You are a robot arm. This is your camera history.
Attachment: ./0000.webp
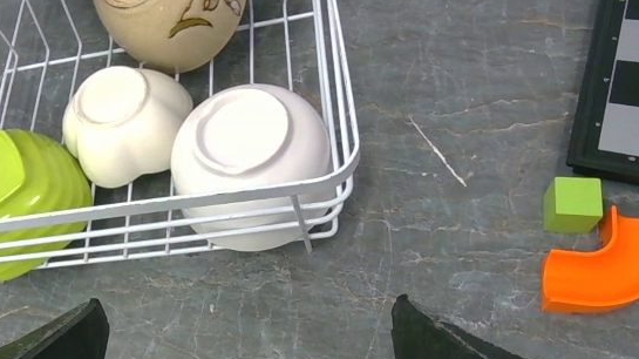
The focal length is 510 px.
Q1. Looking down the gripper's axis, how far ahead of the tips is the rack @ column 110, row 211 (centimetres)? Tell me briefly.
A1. 9.0 centimetres forward.

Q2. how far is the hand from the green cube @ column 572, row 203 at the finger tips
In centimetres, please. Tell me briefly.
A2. 23.7 centimetres from the fingertips.

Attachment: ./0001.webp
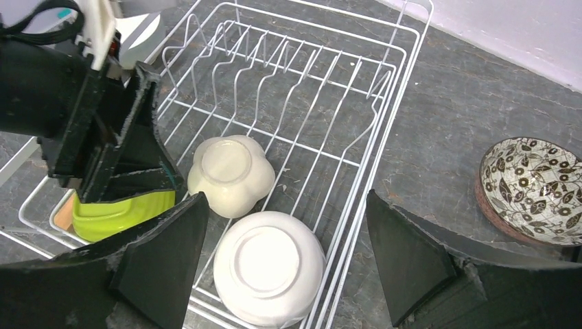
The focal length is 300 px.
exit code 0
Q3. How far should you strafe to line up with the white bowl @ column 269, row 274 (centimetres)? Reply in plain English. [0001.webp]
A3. 1.5 centimetres left to line up with the white bowl @ column 269, row 274.

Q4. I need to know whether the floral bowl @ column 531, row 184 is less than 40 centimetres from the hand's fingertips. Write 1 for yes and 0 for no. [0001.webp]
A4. 1

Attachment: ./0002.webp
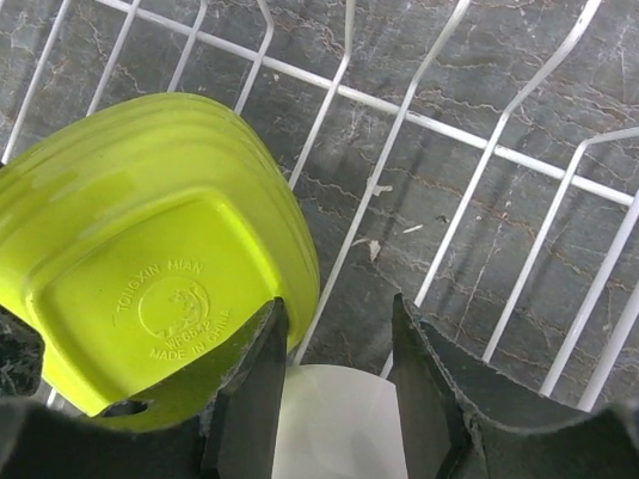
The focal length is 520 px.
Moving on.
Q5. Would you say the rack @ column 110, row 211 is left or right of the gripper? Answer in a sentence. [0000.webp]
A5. That's left.

